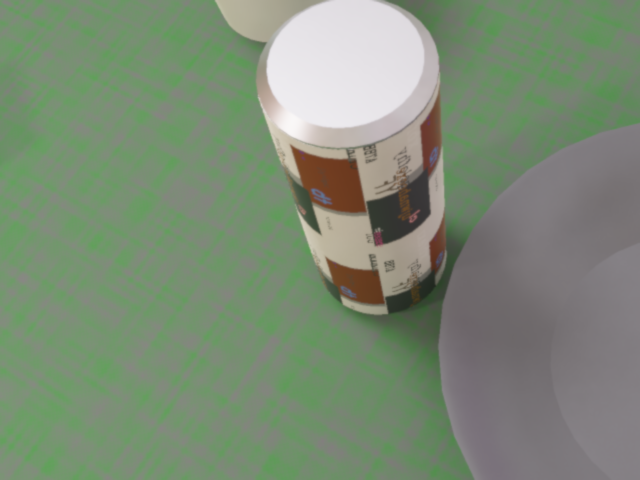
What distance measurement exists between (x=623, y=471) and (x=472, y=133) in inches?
6.07

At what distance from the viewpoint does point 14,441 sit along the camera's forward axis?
0.368 m

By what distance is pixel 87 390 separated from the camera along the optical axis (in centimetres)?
37.4

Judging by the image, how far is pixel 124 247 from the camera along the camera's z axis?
401 millimetres

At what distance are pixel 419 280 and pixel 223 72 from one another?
153mm

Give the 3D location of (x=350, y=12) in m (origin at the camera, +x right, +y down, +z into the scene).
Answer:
(0.009, -0.066, 0.270)

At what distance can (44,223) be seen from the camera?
0.412 m

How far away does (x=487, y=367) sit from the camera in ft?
1.111

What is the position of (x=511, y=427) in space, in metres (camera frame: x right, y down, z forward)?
(0.069, 0.067, 0.330)

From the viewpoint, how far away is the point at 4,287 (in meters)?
0.400

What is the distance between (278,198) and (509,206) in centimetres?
10.1

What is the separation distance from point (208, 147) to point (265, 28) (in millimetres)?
62

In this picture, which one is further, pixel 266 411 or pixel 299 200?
pixel 266 411

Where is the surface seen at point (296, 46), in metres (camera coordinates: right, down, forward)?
(-0.007, -0.056, 0.267)

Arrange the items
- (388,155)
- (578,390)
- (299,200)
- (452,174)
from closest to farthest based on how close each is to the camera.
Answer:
(388,155) < (299,200) < (578,390) < (452,174)

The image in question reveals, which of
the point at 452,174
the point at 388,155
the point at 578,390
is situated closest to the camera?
the point at 388,155

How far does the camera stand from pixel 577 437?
13.18 inches

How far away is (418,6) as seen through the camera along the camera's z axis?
43.6 cm

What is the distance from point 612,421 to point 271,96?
17.7 cm

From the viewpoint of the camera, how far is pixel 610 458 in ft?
1.082

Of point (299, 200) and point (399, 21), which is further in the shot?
point (299, 200)

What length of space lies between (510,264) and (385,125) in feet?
0.405
